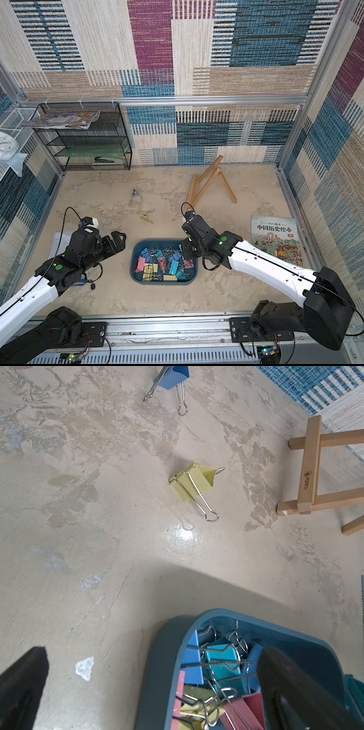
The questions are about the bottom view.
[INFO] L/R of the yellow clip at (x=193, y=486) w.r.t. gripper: Right
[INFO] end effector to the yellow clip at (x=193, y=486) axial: 198 millimeters
